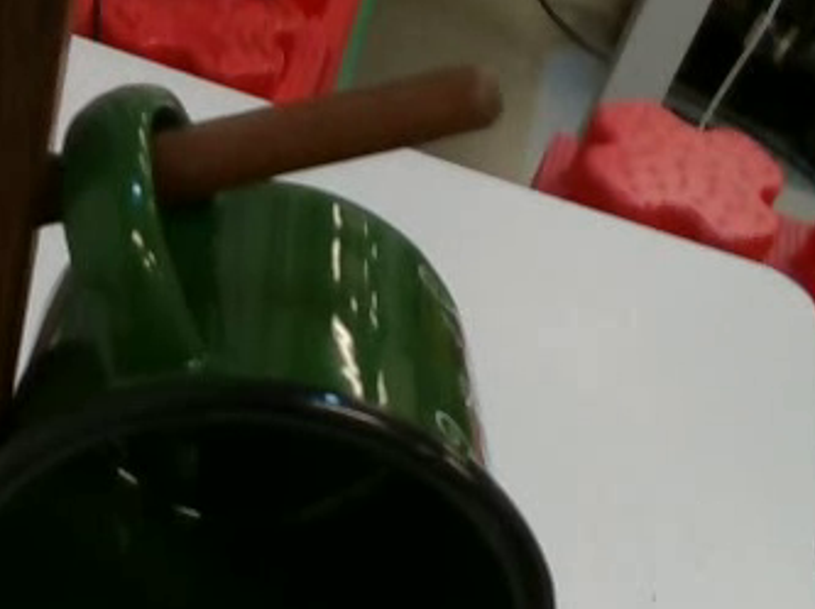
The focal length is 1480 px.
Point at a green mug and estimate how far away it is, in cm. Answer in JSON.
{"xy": [238, 573], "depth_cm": 25.8}
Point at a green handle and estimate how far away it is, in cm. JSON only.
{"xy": [123, 267], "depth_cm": 19.3}
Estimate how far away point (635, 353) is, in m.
0.67
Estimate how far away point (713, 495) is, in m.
0.62
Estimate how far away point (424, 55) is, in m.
2.02
